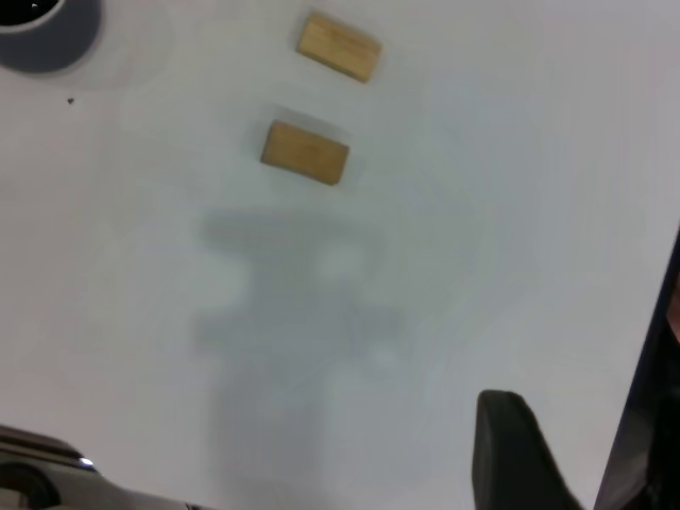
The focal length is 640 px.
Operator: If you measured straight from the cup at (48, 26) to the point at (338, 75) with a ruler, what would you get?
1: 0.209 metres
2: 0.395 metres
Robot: 1
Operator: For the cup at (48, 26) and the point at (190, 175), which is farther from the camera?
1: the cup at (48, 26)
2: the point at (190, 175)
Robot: 2
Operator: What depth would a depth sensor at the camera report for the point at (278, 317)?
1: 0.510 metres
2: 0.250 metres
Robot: 1
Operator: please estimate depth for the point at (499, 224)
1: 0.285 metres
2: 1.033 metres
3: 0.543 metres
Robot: 3
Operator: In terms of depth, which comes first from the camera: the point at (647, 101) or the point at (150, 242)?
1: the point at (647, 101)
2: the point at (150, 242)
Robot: 2
